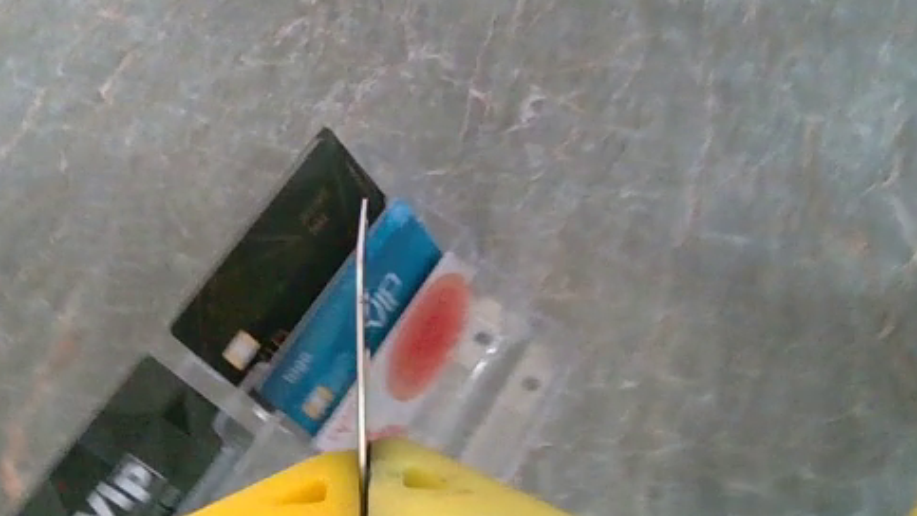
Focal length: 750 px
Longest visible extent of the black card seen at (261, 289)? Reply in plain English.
A ruler laid along the black card seen at (261, 289) would read about 8.8 centimeters.

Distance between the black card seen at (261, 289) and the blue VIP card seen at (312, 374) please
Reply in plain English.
distance from the black card seen at (261, 289) to the blue VIP card seen at (312, 374) is roughly 3.5 centimeters

